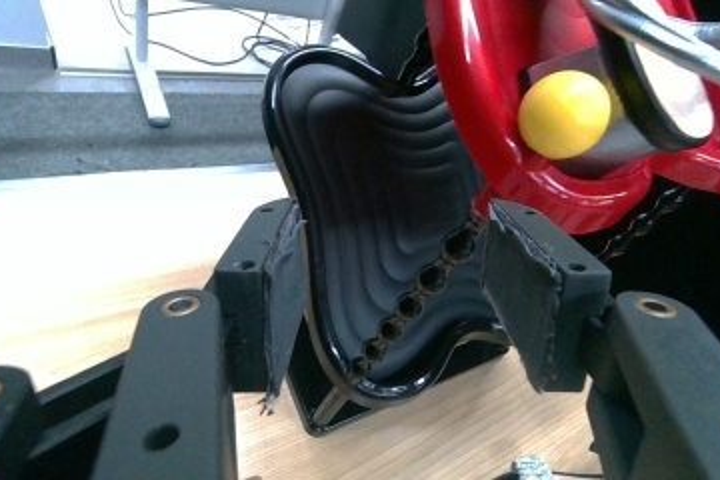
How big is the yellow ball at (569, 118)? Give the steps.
Actual size ≈ 3.0 cm
Endpoints: (535, 84), (594, 143)
Apparent size = √((594 - 535)² + (143 - 84)²) = 83 px
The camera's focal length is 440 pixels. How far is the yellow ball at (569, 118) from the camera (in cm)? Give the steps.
Depth = focal length · actual size / apparent size = 440 · 3.0 / 83 = 15.9 cm
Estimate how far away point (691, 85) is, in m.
0.168
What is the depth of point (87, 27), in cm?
165.4
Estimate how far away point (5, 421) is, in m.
0.052
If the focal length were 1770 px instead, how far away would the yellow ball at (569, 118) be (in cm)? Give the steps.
Depth = focal length · actual size / apparent size = 1770 · 3.0 / 83 = 64.0 cm
